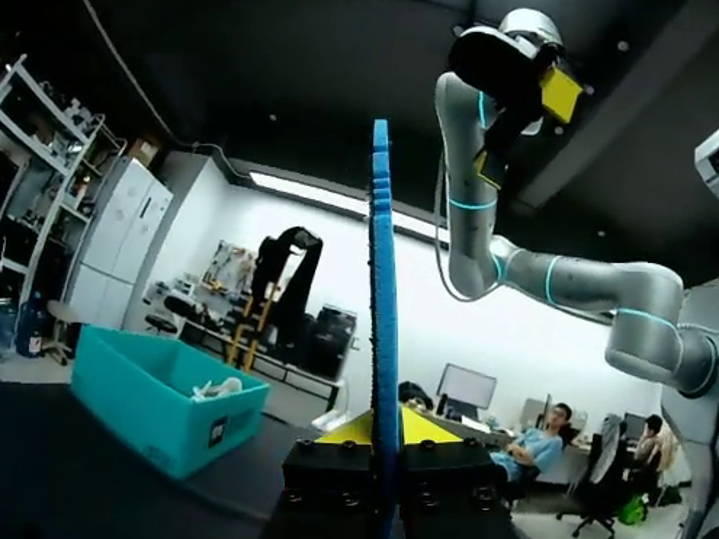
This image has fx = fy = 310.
How far into the scene is point (506, 433), counting from the camera (m)?
I'd estimate 2.2m.
Give me the range from the camera to point (594, 448). Use m.
Estimated at 1.8m.
What is the direct line distance between point (506, 433) and the insole at (382, 301) (m)?
Approximately 2.9m.
